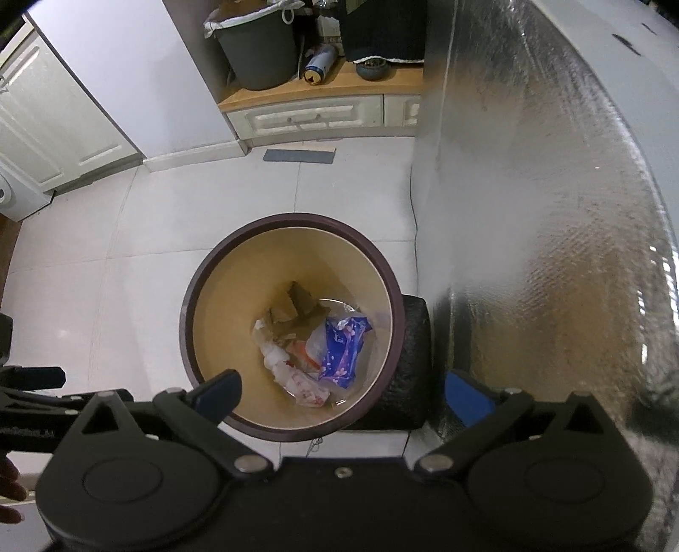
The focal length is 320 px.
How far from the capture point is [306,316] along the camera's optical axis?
51.5 cm

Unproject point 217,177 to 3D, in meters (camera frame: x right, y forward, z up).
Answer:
(-0.465, 1.014, 0.423)

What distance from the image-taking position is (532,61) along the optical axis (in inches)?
5.32

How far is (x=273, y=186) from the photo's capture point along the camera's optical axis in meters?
0.973

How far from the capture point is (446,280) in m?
0.461

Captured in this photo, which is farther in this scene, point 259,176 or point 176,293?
point 259,176

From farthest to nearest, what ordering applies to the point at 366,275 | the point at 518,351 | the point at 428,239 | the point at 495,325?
the point at 428,239, the point at 366,275, the point at 495,325, the point at 518,351

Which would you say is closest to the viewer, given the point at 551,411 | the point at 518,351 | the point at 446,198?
the point at 551,411

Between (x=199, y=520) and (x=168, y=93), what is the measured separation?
1.079m

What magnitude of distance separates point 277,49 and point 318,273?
696mm

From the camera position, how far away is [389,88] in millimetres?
758

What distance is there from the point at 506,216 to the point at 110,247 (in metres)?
1.339

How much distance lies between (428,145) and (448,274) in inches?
12.77

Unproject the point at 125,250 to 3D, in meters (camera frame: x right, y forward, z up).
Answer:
(-0.846, 0.989, 0.170)

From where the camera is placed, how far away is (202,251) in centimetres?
94.2

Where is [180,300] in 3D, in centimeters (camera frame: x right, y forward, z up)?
(-52.5, 90.5, -1.8)

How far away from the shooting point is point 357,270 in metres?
0.393

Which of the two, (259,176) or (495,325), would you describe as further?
(259,176)

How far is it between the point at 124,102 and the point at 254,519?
1185mm

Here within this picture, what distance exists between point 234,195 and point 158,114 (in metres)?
0.413

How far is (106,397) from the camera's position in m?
0.070

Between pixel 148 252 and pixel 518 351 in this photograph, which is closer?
pixel 518 351

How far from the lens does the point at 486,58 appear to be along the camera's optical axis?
21.3 centimetres
